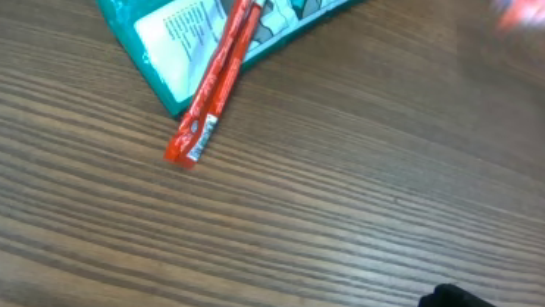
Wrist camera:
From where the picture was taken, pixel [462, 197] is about 42.0 cm away.
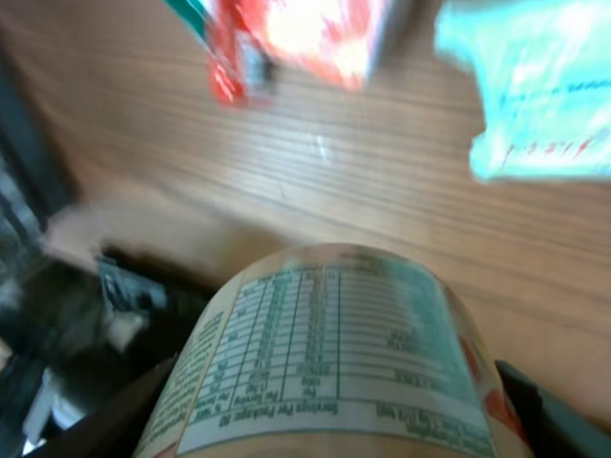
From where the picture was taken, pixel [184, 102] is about 29.7 cm away.
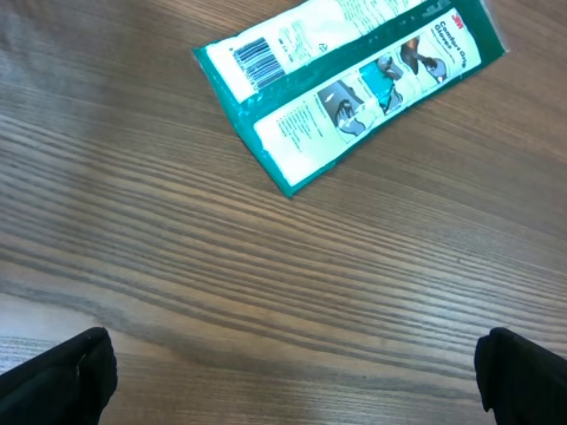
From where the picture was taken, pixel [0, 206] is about 28.1 cm away.
